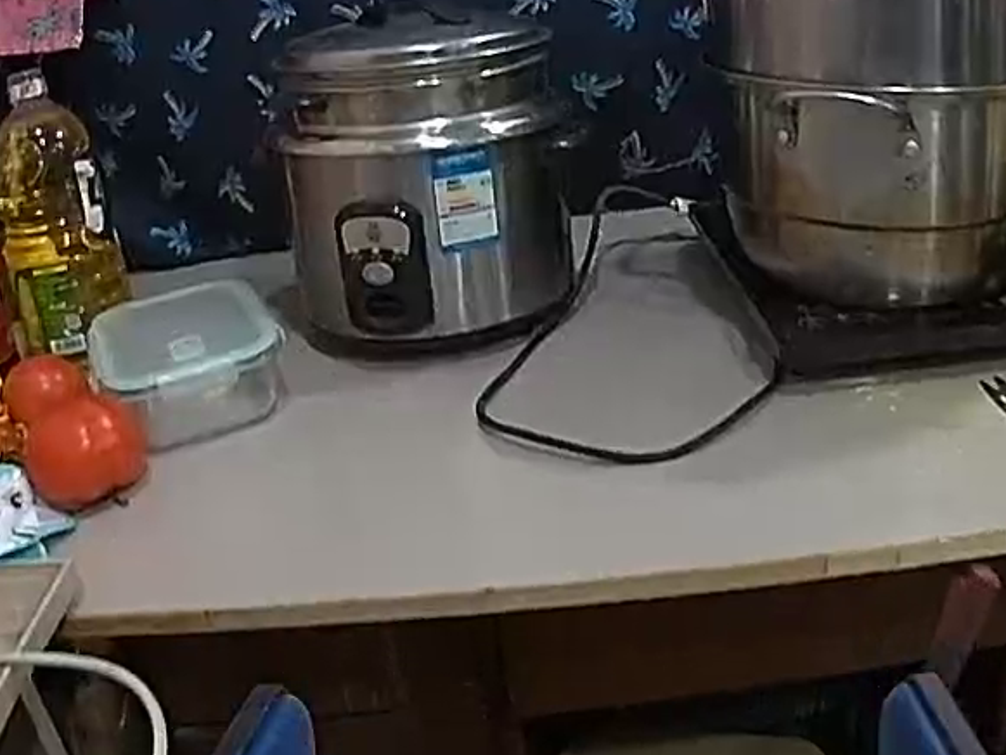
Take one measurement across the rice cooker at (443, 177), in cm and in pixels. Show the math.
Actual span ≈ 22.0 cm
Opposite edges: (287, 196), (557, 164)
Span in the image = √((557 − 287)² + (196 − 164)²) = 272 px
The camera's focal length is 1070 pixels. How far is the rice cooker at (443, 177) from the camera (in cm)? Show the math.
Depth = focal length × actual span ÷ span in the image = 1070 × 22.0 ÷ 272 = 86.5 cm
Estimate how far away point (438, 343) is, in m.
0.862
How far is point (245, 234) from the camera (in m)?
1.147
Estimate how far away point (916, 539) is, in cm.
59.8
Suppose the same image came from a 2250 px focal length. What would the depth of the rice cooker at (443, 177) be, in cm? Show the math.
Depth = focal length × actual span ÷ span in the image = 2250 × 22.0 ÷ 272 = 182.0 cm
